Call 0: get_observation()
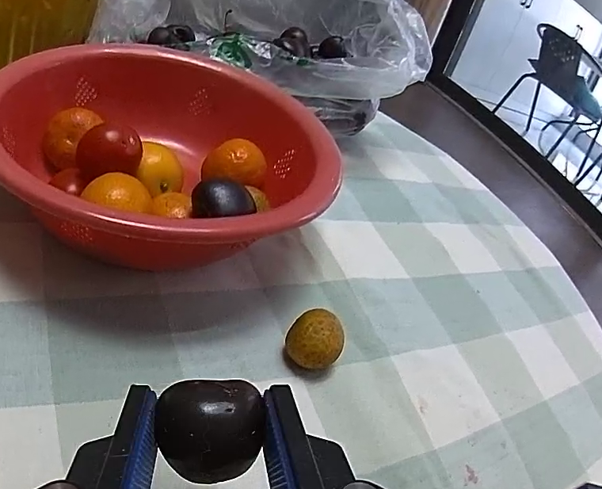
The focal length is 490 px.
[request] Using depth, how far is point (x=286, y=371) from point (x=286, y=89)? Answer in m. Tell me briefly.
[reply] 0.21 m or so.
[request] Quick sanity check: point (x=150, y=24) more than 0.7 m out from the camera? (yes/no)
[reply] no
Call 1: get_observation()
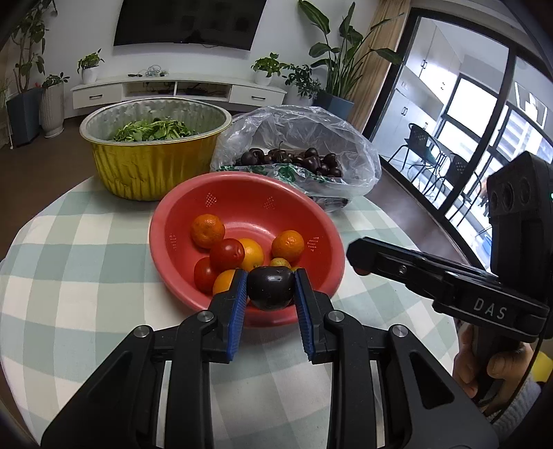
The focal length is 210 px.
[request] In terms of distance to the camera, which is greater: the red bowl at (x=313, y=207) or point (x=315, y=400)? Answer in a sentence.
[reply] The farther one is the red bowl at (x=313, y=207).
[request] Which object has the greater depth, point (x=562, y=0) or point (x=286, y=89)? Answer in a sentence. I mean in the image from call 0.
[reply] Point (x=562, y=0) is more distant.
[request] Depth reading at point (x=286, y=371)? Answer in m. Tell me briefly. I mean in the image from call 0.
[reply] Close to 0.22 m.
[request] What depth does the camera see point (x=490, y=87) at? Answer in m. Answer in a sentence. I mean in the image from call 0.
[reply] I'd say 2.88 m.
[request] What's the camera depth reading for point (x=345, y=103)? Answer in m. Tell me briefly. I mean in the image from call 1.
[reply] 1.92 m from the camera.
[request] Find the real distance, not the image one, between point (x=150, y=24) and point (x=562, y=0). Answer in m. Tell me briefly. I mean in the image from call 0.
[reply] Approximately 3.35 m.
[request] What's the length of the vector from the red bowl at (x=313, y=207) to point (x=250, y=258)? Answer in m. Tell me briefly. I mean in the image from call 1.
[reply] About 0.11 m, straight-line.
